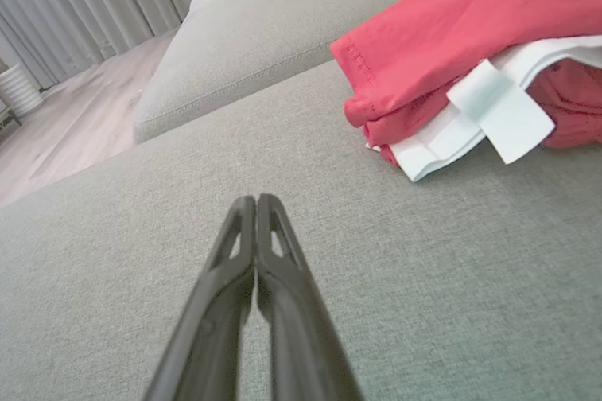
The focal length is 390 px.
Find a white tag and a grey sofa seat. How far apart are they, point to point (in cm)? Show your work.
White tag: pixel (486, 95), depth: about 19.1 cm
Grey sofa seat: pixel (238, 24), depth: about 79.0 cm
Offset across the image: about 30.3 cm
Depth offset = 79.0 - 19.1 = 59.9 cm
Straight-line distance = sqrt(offset across the image^2 + depth offset^2) = sqrt(30.3^2 + 59.9^2) = 67.1 cm
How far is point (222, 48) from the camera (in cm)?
71.9
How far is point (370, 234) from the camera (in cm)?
20.6
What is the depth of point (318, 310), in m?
0.069
